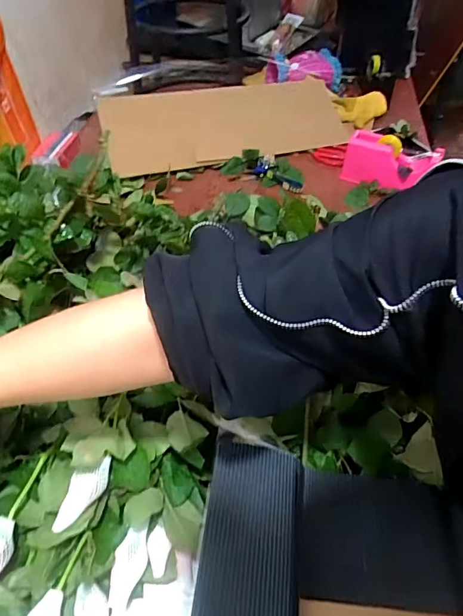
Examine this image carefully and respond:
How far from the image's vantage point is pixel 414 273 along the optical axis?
245 mm

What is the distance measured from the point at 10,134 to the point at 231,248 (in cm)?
91.7

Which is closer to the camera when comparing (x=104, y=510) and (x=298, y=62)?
(x=104, y=510)

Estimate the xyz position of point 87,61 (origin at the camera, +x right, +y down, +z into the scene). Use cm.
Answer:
(-47.7, -81.7, 145.2)

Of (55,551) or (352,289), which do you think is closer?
(352,289)

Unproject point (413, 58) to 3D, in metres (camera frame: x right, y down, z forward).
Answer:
(0.613, -0.840, 1.475)

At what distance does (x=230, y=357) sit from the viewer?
28.5cm

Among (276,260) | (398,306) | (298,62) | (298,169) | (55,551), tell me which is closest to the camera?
(398,306)

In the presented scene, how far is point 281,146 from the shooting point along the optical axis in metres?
1.37

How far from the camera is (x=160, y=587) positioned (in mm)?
465

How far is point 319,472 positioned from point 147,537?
0.19 meters

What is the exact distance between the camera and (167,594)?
0.46m

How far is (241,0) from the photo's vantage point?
4.424 ft

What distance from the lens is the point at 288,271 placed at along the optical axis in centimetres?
28.2

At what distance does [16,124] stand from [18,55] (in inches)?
18.67

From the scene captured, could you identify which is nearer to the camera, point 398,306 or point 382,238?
point 398,306

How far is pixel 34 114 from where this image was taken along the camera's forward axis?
3.683ft

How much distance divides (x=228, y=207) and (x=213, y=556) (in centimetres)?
62.0

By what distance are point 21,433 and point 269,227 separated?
50.2 cm

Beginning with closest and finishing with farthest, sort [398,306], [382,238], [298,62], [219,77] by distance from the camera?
1. [398,306]
2. [382,238]
3. [298,62]
4. [219,77]

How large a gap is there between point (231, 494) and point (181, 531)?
12.9cm

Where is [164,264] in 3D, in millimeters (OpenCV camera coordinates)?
(-49, -31, 318)

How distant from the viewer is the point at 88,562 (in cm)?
43.8
